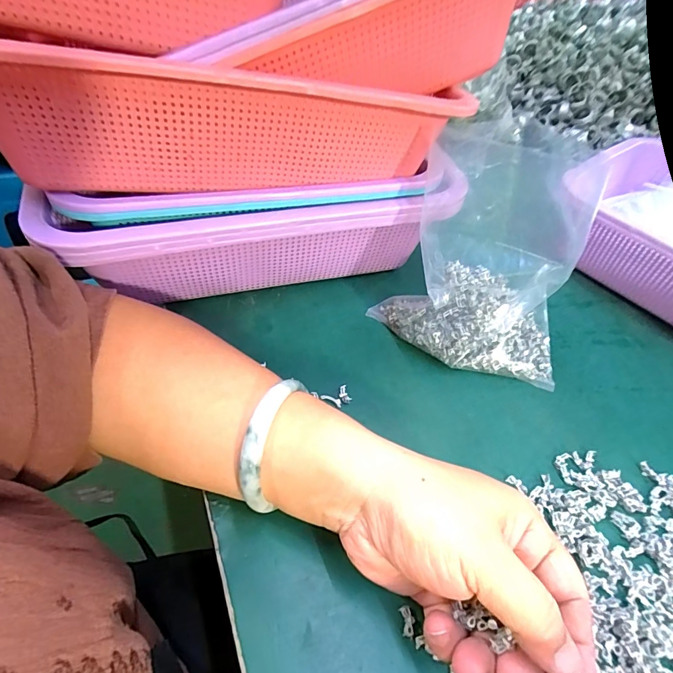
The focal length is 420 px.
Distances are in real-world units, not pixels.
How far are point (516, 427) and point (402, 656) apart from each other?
0.158 m

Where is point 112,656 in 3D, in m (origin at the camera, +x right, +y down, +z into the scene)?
(-0.089, 0.126, 0.166)

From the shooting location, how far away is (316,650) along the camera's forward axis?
200 mm

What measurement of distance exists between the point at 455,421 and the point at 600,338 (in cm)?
16.7

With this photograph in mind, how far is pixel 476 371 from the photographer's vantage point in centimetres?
31.8

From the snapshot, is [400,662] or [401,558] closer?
[401,558]

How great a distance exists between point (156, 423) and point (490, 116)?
1.839 ft

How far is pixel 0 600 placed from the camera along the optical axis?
142 millimetres

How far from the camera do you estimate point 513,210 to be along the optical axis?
324 mm

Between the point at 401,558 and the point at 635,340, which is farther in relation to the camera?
the point at 635,340

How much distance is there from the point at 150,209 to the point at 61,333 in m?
0.091

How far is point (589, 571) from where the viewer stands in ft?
0.763

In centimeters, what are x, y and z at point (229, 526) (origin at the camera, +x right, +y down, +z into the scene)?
(-5.9, 10.5, 23.2)

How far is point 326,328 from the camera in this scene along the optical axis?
33.7cm

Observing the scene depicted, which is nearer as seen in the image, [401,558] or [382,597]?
[401,558]

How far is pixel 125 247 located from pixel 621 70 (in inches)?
29.22

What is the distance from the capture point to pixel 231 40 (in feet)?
0.678

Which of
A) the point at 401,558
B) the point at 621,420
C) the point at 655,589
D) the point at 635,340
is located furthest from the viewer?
the point at 635,340

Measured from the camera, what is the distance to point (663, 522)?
25.3 cm

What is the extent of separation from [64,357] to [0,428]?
39 mm

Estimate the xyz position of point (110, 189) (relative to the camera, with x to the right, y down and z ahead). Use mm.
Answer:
(-131, -85, 243)

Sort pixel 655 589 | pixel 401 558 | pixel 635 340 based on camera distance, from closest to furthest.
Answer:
pixel 401 558
pixel 655 589
pixel 635 340

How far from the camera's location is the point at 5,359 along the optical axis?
18.2cm
